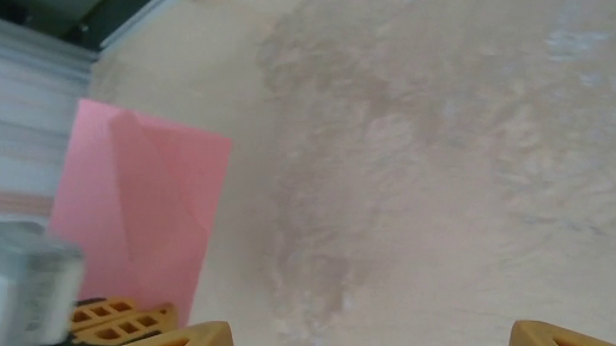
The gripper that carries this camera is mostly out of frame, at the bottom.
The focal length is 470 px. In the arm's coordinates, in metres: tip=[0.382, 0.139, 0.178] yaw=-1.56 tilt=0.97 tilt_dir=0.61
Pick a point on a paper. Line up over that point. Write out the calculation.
Paper: at (133, 244)
Going straight down, the gripper lands at: (601, 323)
Error right in the image ≈ -0.216 m
Error up in the image ≈ 0.042 m
Image right, in the arm's axes = (cos(yaw), sin(yaw)) = (cos(-1.56), sin(-1.56)) = (0.011, -1.000)
Image up, in the arm's axes = (-sin(yaw), cos(yaw)) = (1.000, 0.011)
Move = error right · image right + error up · image up = -0.216 · (0.011, -1.000) + 0.042 · (1.000, 0.011) = (0.040, 0.216) m
New position = tip + move = (0.382, 0.139) + (0.040, 0.216) = (0.422, 0.355) m
Distance to move = √(0.040² + 0.216²) = 0.220 m
Lined up already (within 0.02 m)? 0.220 ≥ 0.02, so no
